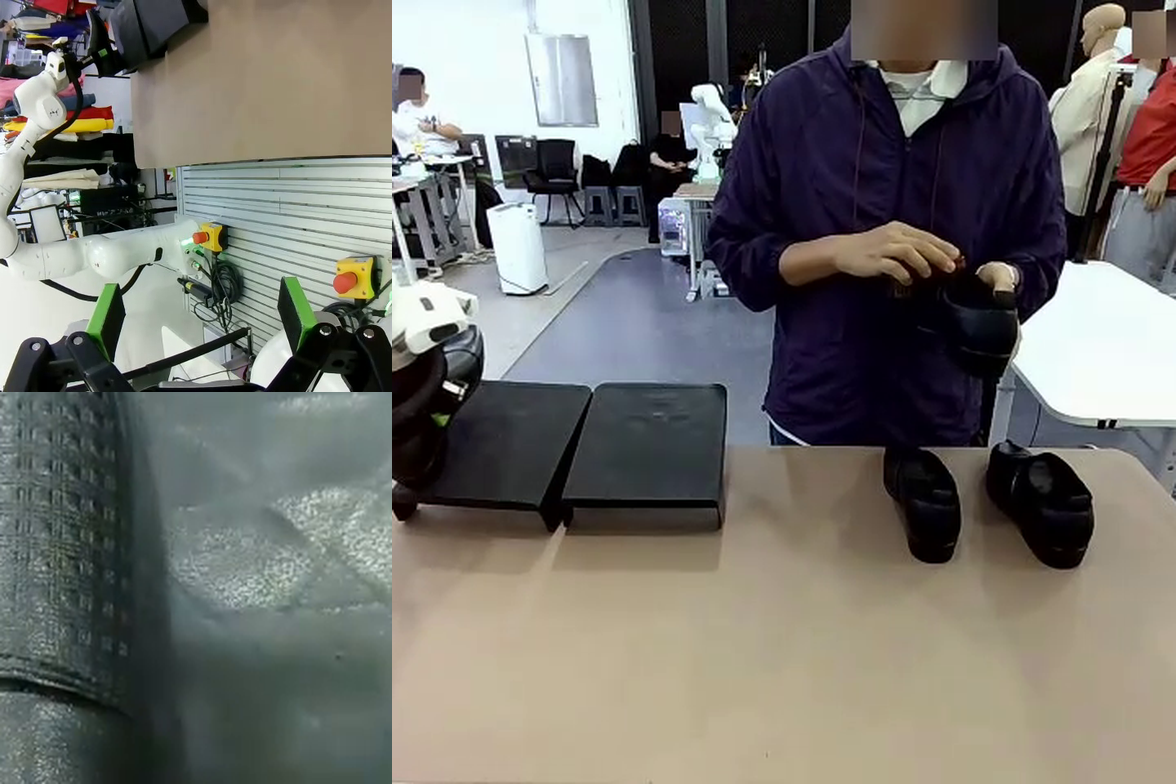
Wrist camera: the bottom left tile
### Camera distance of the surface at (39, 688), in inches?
approximately 4.4 in

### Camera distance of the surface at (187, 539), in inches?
approximately 8.5 in

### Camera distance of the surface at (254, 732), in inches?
approximately 8.3 in

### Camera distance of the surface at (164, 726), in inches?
approximately 8.5 in

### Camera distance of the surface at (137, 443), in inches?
approximately 8.7 in

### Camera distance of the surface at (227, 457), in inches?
approximately 8.5 in

